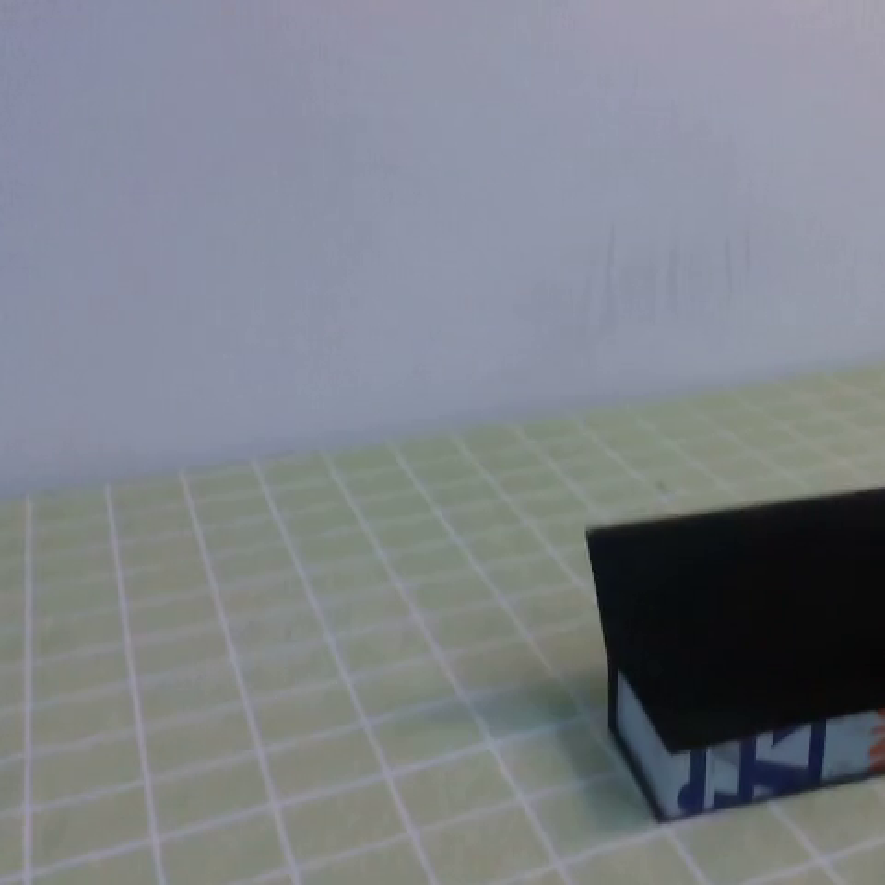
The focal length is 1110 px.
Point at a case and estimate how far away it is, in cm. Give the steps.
Pixel: (767, 609)
Edge pixels: (749, 505), (791, 793)
Size in the image = √((791 - 749)² + (793 - 505)²) = 291 px
Actual size ≈ 13.0 cm
Depth = focal length × actual size / size in the image = 1110 × 13.0 / 291 = 49.6 cm
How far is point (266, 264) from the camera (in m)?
0.76
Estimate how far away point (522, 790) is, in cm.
48.9
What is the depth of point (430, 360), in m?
0.84
